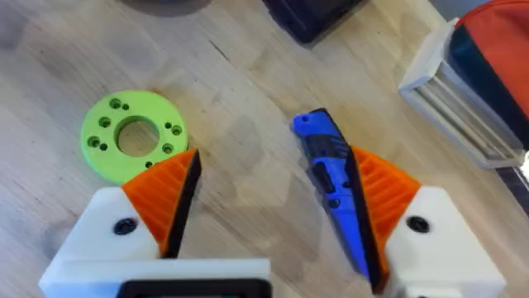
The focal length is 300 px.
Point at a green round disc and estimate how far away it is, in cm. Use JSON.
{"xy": [129, 106], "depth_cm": 27.4}
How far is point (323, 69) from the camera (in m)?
0.377
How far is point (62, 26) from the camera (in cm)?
28.5
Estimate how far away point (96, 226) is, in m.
0.117
